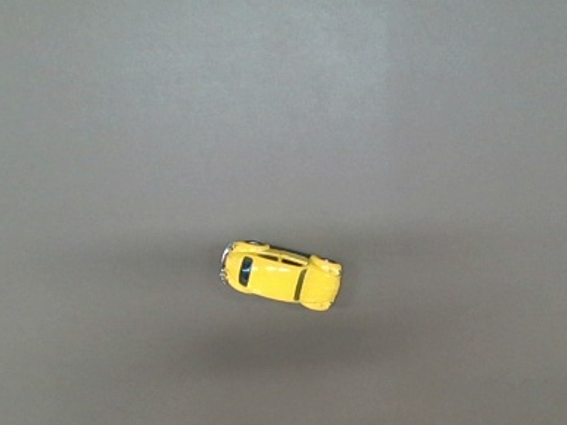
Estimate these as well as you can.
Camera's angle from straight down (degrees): 8
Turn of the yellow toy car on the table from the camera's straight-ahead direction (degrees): 77
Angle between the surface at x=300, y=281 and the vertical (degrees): 74
